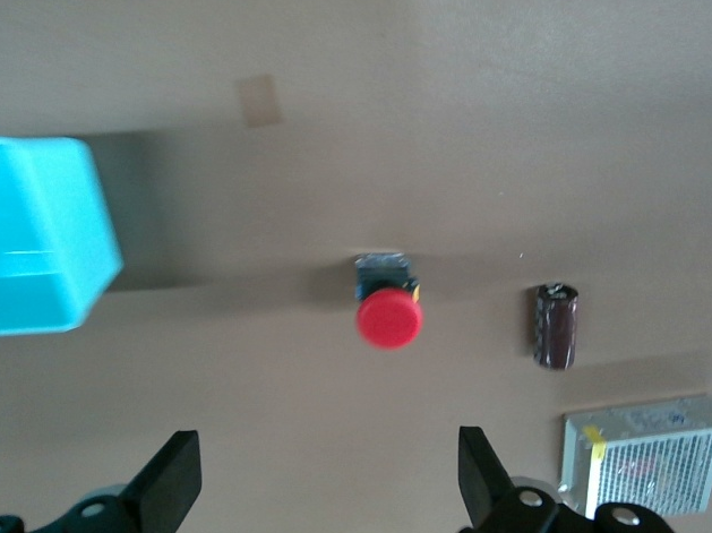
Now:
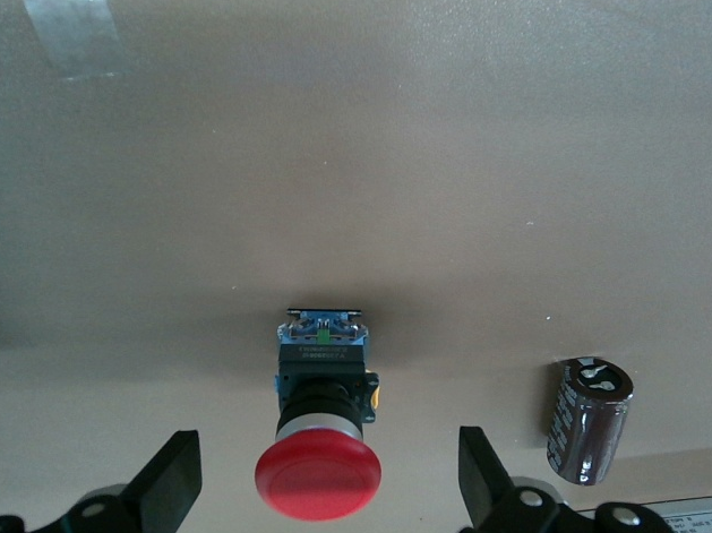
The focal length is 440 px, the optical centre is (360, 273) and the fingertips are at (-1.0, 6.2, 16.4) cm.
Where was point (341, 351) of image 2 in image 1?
[394, 270]
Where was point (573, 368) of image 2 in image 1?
[541, 288]
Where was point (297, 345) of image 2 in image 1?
[368, 268]
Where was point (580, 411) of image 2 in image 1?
[546, 312]
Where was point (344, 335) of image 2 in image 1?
[396, 263]
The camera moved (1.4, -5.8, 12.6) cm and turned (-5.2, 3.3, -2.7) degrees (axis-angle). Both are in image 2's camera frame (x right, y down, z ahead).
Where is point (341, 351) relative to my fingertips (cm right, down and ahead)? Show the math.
Match in image 1: (394, 270)
Lens distortion: small
With the camera's turn undone = (394, 270) rotated by (5.2, -3.3, 2.7) degrees = (370, 231)
Parallax in y = 231 - 351 = -120 px
Pixels from centre = 231 - 273 = -42 px
Depth = (focal length · move down - pixels from centre · move ahead) / parallax = (440 · (-5.8) - (-42) · 12.6) / (-120) = (-2552 - (-529.2)) / (-120) = -2022.8 / (-120) = 16.9 cm
Right of the camera = (x - centre x) · depth / focal length = (341 - 360) · 16.9 / 440 = -0.7 cm
Down from the camera = (y - centre y) · depth / focal length = (351 - 273) · 16.9 / 440 = 3.0 cm
From the fingertips = (right, down, depth) - fingertips = (-0.7, 3.0, 16.9) - (-1.0, 6.2, 16.4) = (0.3, -3.2, 0.5) cm
Would closing now pinch that exact spot? no
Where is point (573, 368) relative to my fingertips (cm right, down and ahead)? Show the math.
Match in image 1: (541, 288)
Lens distortion: small
With the camera's turn undone = (541, 288) rotated by (5.2, -3.3, 2.7) degrees = (512, 256)
Parallax in y = 256 - 368 = -112 px
Pixels from centre = 256 - 273 = -17 px
Depth = (focal length · move down - pixels from centre · move ahead) / parallax = (440 · (-5.8) - (-17) · 12.6) / (-112) = (-2552 - (-214.2)) / (-112) = -2337.8 / (-112) = 20.9 cm
Right of the camera = (x - centre x) · depth / focal length = (573 - 360) · 20.9 / 440 = 10.1 cm
Down from the camera = (y - centre y) · depth / focal length = (368 - 273) · 20.9 / 440 = 4.5 cm
From the fingertips = (right, down, depth) - fingertips = (10.1, 4.5, 20.9) - (-1.0, 6.2, 16.4) = (11.1, -1.7, 4.5) cm
Would closing now pinch that exact spot? no
